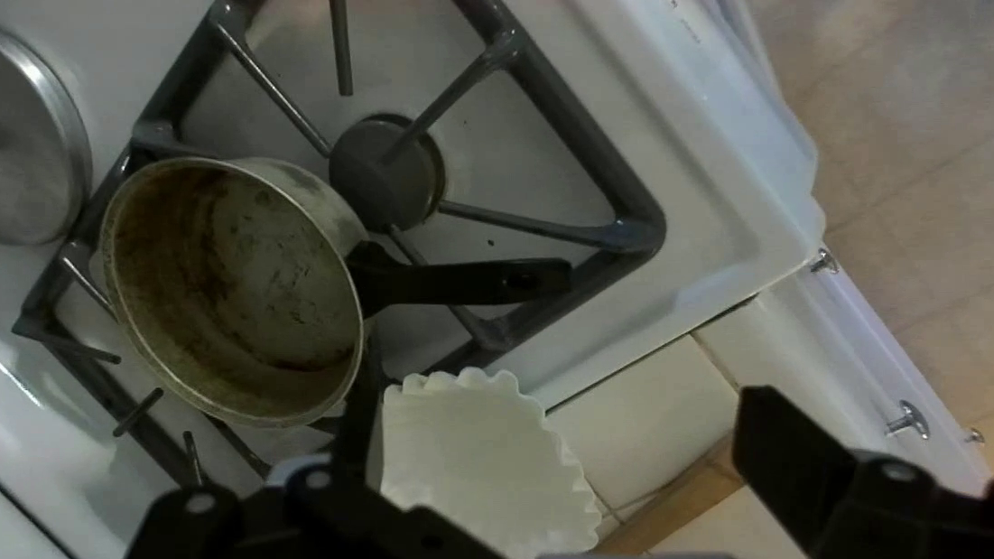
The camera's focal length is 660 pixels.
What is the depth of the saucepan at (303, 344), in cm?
39.9
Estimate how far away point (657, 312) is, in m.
0.366
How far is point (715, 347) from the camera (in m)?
0.361
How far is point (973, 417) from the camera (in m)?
1.135
